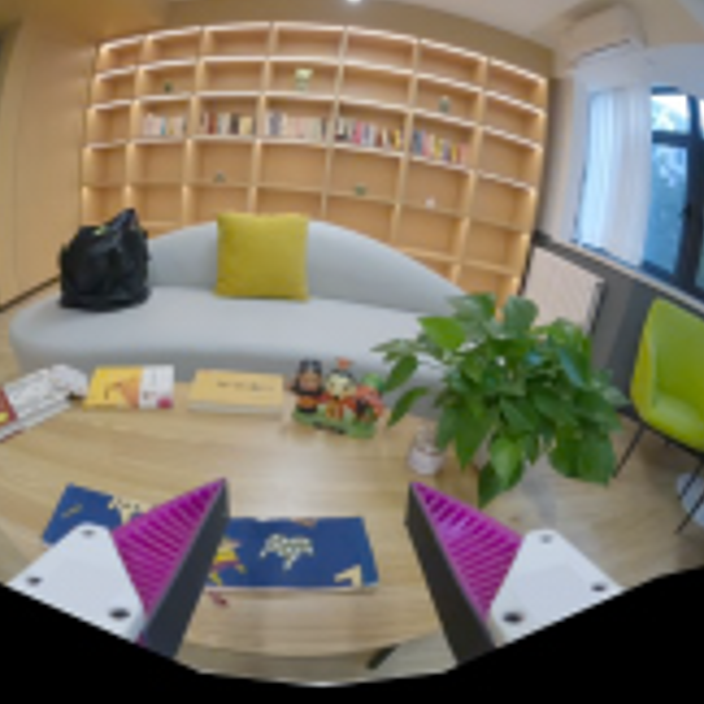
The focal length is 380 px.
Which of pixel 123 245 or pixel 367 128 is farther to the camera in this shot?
pixel 367 128

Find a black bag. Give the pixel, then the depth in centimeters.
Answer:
[106,267], 113.6 centimeters

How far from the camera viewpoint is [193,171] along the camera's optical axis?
2657 mm

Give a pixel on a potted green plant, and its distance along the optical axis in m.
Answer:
(501, 380), 0.574 m

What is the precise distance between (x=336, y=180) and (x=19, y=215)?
2522 millimetres

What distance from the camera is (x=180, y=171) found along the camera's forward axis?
2728 mm

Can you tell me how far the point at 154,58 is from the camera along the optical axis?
2.071 m

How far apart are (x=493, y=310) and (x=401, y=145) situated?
8.527 ft

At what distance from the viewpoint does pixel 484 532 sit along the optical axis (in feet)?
0.366

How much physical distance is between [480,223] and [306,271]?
209.4 cm

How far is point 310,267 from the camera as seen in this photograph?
1691 mm

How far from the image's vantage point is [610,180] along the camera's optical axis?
219.7cm

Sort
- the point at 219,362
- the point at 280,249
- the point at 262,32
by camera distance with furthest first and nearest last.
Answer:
1. the point at 262,32
2. the point at 280,249
3. the point at 219,362

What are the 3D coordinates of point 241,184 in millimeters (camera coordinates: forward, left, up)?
(2738, 867, 1337)

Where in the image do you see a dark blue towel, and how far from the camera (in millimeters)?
(271, 549), 480 millimeters

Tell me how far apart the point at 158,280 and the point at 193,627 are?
1534 millimetres

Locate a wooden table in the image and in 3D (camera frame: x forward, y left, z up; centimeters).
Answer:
[315, 623], at (39.2, 3.9, -34.8)

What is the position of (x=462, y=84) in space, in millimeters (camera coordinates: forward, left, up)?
(2308, -908, 2048)

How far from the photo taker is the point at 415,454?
693 millimetres

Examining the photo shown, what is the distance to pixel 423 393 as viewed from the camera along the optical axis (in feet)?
2.409

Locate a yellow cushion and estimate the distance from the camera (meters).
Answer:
(262, 258), 1.550 meters

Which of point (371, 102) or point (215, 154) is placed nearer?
point (371, 102)
